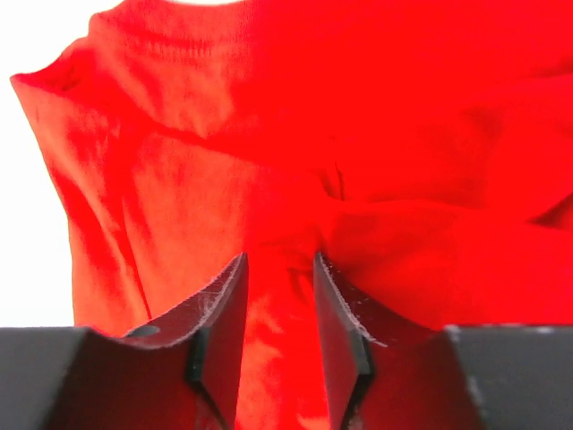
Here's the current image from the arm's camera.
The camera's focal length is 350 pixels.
<question>What's the depth of the spot at pixel x=283, y=222 in this frame? (in centimetres)</question>
<answer>about 14.5 cm</answer>
<question>Please compare the spot at pixel x=556, y=330 and the spot at pixel x=331, y=200 and say which is nearer to the camera.</question>
<answer>the spot at pixel x=556, y=330</answer>
<question>Which one is less deep in the scene, the spot at pixel x=452, y=84 or the spot at pixel x=191, y=389?</question>
<answer>the spot at pixel x=191, y=389</answer>
<question>What's the camera's distance to the spot at pixel x=88, y=262? (in centimetres)</question>
<answer>about 20.1 cm</answer>
<question>How far into the scene is the spot at pixel x=209, y=392, counting from the camera? (in centimetres)</question>
<answer>about 7.3 cm</answer>
